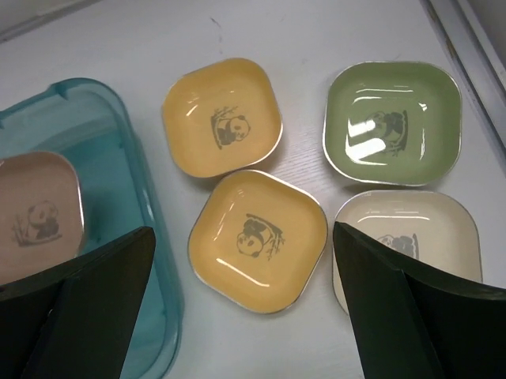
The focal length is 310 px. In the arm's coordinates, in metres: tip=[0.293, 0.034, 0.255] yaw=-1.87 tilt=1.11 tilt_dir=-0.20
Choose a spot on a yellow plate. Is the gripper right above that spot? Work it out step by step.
Yellow plate: pixel (257, 241)
Going straight down, the gripper lands at: (289, 250)
Offset right in the image: about -0.039 m
Offset up in the image: about 0.011 m
Image right, in the arm's axes = (cos(yaw), sin(yaw)) = (cos(-1.87), sin(-1.87)) = (-0.295, -0.956)
Image up, in the arm's axes = (-sin(yaw), cos(yaw)) = (0.956, -0.295)
Move = offset right * image right + offset up * image up = -0.039 * (-0.295, -0.956) + 0.011 * (0.956, -0.295) = (0.022, 0.034) m
Target = tip + move = (0.293, 0.034) + (0.022, 0.034) = (0.315, 0.068) m
Distance to move = sqrt(0.022^2 + 0.034^2) = 0.040 m
Lined up (within 0.02 m)? 0.040 >= 0.02, so no
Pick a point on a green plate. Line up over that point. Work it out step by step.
Green plate: pixel (392, 132)
Going straight down, the gripper lands at: (289, 250)
Offset right in the image: about 0.128 m
Offset up in the image: about 0.137 m
Image right, in the arm's axes = (cos(yaw), sin(yaw)) = (cos(-1.87), sin(-1.87)) = (-0.295, -0.956)
Image up, in the arm's axes = (-sin(yaw), cos(yaw)) = (0.956, -0.295)
Move = offset right * image right + offset up * image up = 0.128 * (-0.295, -0.956) + 0.137 * (0.956, -0.295) = (0.093, -0.163) m
Target = tip + move = (0.293, 0.034) + (0.093, -0.163) = (0.386, -0.129) m
Distance to move = sqrt(0.093^2 + (-0.163)^2) = 0.188 m
Lined up before moving (within 0.02 m)? 0.188 >= 0.02, so no
